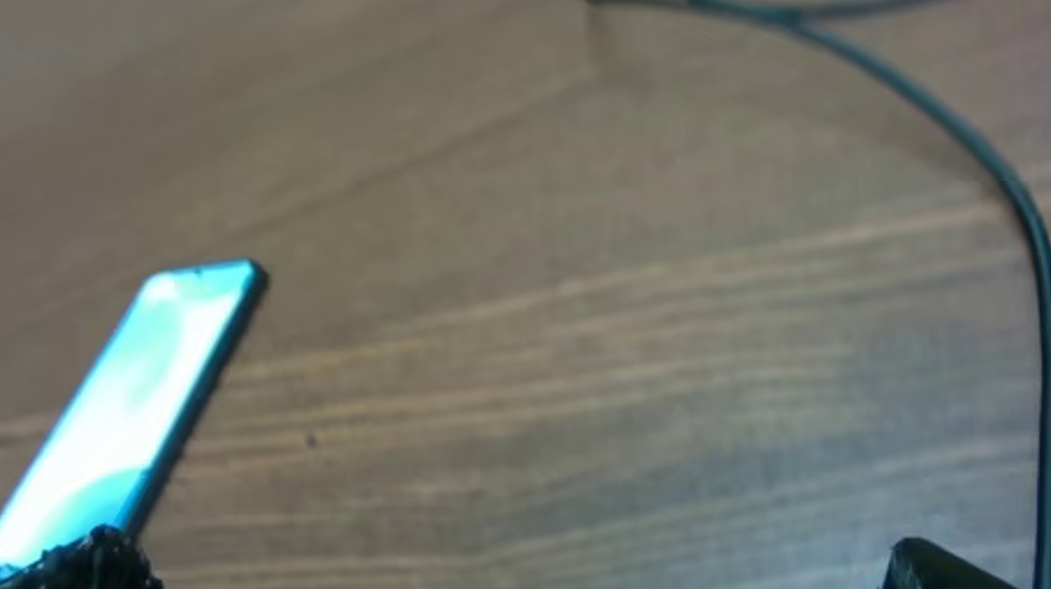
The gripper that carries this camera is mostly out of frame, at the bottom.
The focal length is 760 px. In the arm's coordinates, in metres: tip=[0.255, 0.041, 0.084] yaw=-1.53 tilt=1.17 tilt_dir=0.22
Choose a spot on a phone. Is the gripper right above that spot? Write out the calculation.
Phone: pixel (100, 464)
Going straight down, the gripper lands: below the image
Error right in the image ≈ -0.215 m
Error up in the image ≈ 0.103 m
Image right, in the arm's axes = (cos(yaw), sin(yaw)) = (cos(-1.53), sin(-1.53)) = (0.041, -0.999)
Image up, in the arm's axes = (-sin(yaw), cos(yaw)) = (0.999, 0.041)
Move = error right × image right + error up × image up = -0.215 × (0.041, -0.999) + 0.103 × (0.999, 0.041) = (0.094, 0.219) m
Target = tip + move = (0.255, 0.041) + (0.094, 0.219) = (0.349, 0.260) m
Distance to move = √(0.094² + 0.219²) = 0.238 m
Lined up (within 0.02 m)? 0.238 ≥ 0.02, so no
